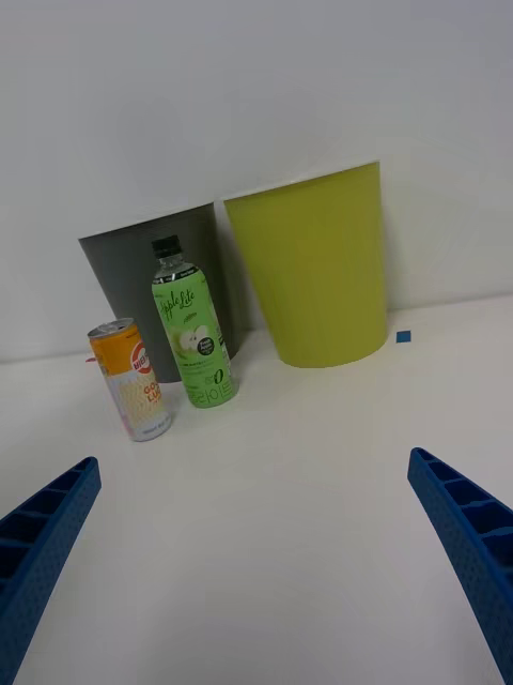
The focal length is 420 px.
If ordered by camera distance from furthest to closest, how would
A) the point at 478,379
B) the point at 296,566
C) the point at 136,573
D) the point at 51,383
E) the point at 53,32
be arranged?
1. the point at 51,383
2. the point at 53,32
3. the point at 478,379
4. the point at 136,573
5. the point at 296,566

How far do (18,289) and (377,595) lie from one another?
32.45 inches

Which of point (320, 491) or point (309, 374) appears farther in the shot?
point (309, 374)

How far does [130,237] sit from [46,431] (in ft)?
0.937

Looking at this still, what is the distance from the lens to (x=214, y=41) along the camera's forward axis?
553 mm

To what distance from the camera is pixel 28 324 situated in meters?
0.852

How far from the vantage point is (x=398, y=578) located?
10.02 inches

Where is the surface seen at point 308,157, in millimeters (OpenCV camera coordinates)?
(75, -262, 590)

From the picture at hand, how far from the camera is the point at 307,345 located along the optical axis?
53.3 centimetres

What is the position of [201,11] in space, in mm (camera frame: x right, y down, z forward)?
(-70, -434, 542)

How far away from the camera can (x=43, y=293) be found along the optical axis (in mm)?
808

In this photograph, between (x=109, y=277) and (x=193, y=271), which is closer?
(x=193, y=271)

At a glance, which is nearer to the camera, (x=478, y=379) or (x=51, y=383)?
(x=478, y=379)

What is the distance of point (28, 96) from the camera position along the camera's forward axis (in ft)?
2.115

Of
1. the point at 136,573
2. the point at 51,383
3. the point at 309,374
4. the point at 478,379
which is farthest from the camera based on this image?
the point at 51,383

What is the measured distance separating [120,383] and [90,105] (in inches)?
17.86

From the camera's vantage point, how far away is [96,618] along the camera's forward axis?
0.280 meters

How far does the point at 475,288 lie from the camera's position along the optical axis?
2.023ft

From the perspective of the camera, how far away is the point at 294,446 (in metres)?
0.401

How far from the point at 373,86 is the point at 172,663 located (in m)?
0.625

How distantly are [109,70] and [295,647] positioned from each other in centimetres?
71.4

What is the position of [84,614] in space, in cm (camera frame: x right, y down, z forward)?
(-11.7, 18.6, 28.4)

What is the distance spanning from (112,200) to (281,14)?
363 millimetres
